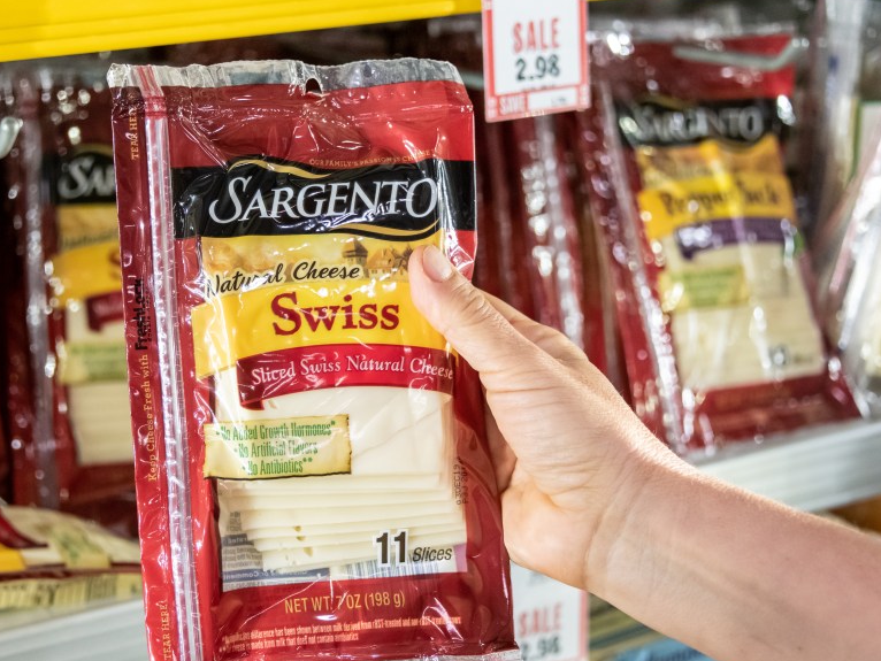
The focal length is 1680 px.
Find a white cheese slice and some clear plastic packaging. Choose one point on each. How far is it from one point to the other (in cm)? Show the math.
White cheese slice: pixel (337, 515), depth ≈ 63.1 cm
Clear plastic packaging: pixel (303, 375), depth ≈ 62.9 cm
Difference in the image plane ≈ 5.4 cm
Depth difference = 63.1 − 62.9 = 0.2 cm
Distance = √(difference in the image plane² + depth difference²) = √(5.4² + 0.2²) = 5.4 cm
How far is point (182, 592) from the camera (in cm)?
62.1
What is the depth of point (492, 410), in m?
0.642
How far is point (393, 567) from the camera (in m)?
0.634
